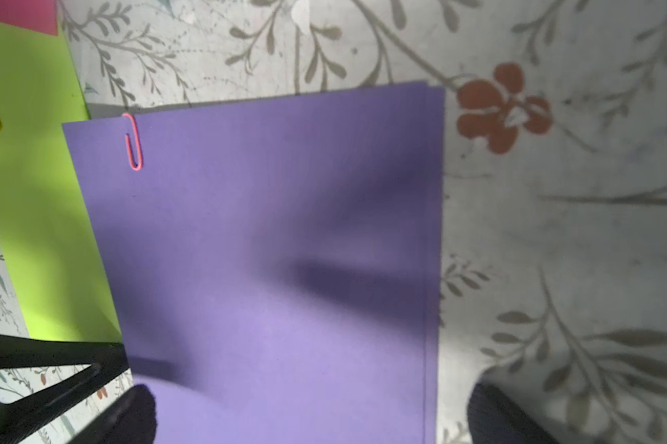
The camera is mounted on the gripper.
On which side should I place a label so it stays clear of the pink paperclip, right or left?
right

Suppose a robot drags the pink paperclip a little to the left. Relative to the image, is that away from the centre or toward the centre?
away from the centre

